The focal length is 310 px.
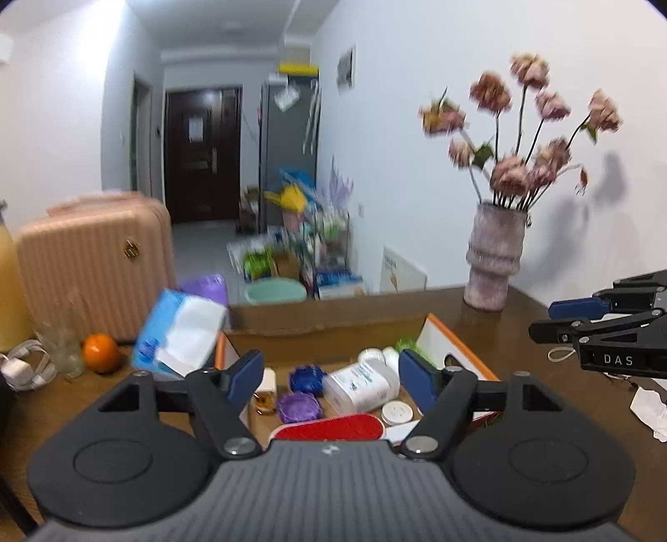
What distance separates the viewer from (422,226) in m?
1.314

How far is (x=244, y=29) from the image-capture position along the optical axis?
2810 millimetres

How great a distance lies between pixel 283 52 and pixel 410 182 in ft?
9.723

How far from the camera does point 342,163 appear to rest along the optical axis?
2.234 m

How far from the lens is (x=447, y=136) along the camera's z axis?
1068 mm

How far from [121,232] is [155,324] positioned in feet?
0.500

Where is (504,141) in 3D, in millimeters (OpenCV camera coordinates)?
(527, -419, 782)

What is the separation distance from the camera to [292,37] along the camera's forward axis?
2.823m

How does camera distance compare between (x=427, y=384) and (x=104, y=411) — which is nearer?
(x=104, y=411)

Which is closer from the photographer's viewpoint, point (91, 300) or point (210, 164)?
point (91, 300)

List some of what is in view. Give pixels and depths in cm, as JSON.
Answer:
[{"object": "blue lid", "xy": [307, 377], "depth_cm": 41.1}, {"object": "red-faced brush", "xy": [329, 427], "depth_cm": 31.9}, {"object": "small round white cap", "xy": [397, 413], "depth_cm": 36.6}, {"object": "purple lid", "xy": [298, 407], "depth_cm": 36.7}]

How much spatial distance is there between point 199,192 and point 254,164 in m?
0.933

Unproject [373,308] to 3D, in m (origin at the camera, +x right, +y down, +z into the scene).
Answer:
(0.089, 0.066, 0.660)

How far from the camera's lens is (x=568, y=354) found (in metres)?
0.485

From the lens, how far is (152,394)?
76 mm

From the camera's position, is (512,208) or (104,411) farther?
(512,208)

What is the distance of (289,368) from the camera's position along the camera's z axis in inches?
18.11

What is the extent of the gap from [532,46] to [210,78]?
4.521m
